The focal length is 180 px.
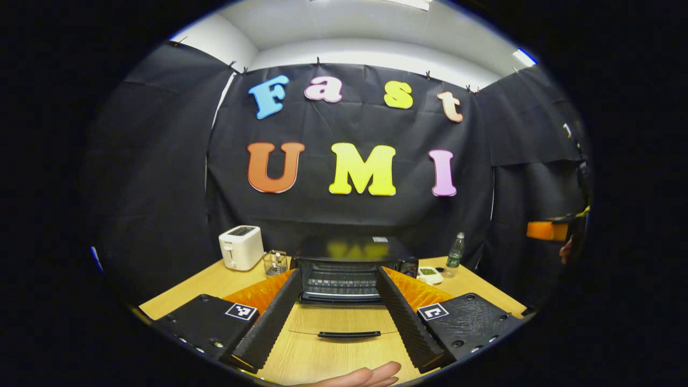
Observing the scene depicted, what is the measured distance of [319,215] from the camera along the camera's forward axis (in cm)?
78.9

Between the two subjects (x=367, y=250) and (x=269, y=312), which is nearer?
(x=269, y=312)

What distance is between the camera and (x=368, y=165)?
811 mm

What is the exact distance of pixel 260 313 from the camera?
0.07m

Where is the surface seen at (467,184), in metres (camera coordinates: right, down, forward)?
(0.712, -0.084, 0.787)

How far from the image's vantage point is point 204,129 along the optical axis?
0.65m

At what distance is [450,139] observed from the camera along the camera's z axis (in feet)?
2.63

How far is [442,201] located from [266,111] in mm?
1112

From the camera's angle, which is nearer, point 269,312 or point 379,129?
point 269,312

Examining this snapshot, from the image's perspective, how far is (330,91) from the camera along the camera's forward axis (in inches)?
32.54

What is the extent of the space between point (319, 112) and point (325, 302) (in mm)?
942

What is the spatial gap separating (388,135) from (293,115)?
1.730 feet

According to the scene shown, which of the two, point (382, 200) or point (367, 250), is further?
point (382, 200)

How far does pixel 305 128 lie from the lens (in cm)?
80.8

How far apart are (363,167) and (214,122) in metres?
0.95

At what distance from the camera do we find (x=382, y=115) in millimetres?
838

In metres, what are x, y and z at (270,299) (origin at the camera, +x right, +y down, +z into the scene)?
(-0.046, 0.075, 0.085)

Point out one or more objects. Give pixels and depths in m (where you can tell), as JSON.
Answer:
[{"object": "small wire basket", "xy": [274, 263]}, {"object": "black oven", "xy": [344, 269]}, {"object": "wooden table", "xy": [214, 279], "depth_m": 0.397}, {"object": "white toaster", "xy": [242, 246], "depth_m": 0.493}]
